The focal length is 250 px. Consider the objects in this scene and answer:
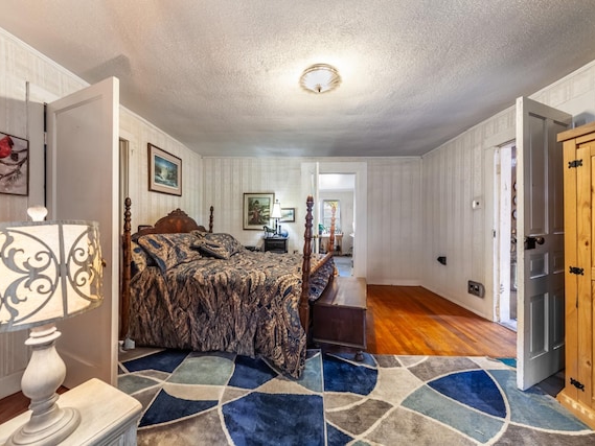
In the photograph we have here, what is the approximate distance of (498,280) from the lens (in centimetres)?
305

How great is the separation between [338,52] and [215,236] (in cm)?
246

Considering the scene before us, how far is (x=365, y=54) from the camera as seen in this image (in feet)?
6.05

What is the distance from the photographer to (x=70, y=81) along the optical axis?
2.00m

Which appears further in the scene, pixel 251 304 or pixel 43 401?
pixel 251 304

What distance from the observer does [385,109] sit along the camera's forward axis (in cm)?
275

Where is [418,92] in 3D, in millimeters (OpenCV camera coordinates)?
(1135, -1232, 2389)

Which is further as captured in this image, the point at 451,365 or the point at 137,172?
the point at 137,172

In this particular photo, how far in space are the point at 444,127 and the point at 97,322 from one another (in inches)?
161

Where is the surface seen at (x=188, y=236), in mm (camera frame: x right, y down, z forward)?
(-1334, 164, 3001)

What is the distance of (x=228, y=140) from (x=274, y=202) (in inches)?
54.7

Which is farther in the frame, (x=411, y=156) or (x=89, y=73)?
(x=411, y=156)

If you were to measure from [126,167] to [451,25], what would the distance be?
3207 mm

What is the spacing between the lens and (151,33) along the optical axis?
1.58 meters

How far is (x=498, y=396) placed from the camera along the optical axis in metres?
1.74

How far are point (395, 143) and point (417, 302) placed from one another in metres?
2.42

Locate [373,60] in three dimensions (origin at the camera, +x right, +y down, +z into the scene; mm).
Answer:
(571, -1232, 1903)

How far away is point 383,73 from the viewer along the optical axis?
6.82 feet

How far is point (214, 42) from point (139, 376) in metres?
2.47

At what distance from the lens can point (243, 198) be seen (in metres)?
4.66

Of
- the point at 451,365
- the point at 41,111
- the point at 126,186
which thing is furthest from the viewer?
the point at 126,186

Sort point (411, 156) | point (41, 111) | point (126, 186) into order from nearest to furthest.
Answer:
1. point (41, 111)
2. point (126, 186)
3. point (411, 156)

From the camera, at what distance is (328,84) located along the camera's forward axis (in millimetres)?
2160
